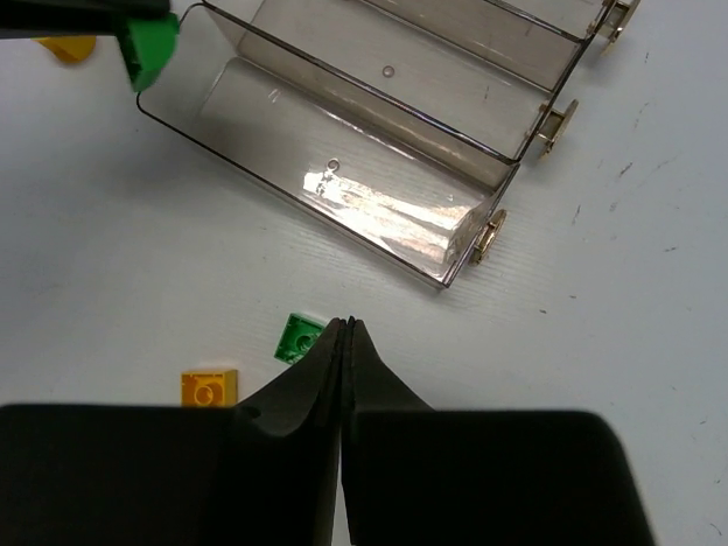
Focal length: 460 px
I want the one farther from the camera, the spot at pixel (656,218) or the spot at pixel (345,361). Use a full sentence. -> Out of the spot at pixel (656,218) and the spot at pixel (345,361), the one further from the camera is the spot at pixel (656,218).
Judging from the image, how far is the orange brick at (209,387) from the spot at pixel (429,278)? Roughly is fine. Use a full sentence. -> The direct distance between the orange brick at (209,387) and the spot at pixel (429,278) works out to 17 cm.
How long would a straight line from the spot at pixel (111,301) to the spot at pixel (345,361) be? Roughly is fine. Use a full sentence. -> As the crow flies, the spot at pixel (111,301) to the spot at pixel (345,361) is 30 cm.
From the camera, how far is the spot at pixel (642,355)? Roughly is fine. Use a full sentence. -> By my estimate, the spot at pixel (642,355) is 29 cm from the camera.
